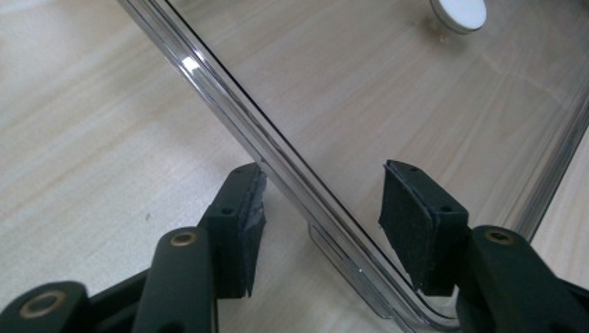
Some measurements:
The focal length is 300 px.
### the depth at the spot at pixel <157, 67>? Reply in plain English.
The distance between the camera and the spot at pixel <157, 67> comes out to 131 mm.

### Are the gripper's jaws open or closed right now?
The jaws are open.

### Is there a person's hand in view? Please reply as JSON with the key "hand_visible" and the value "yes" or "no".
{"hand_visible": "no"}

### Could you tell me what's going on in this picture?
A black two-fingered gripper is reaching over a pale wood-grain surface. Between its fingers runs the shiny rim of a clear, lid-like object. A round, pale knob is visible near the top of the view.

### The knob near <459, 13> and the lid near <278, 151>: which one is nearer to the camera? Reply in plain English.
Of the knob near <459, 13> and the lid near <278, 151>, the one in front from the camera's view is the lid.

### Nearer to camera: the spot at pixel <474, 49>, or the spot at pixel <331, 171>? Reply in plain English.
Between the spot at pixel <474, 49> and the spot at pixel <331, 171>, the one more in the foreground is the spot at pixel <331, 171>.

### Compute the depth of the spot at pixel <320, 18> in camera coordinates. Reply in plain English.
The z-distance from the camera to the spot at pixel <320, 18> is 165 mm.

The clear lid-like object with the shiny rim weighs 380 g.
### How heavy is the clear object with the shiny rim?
380 g

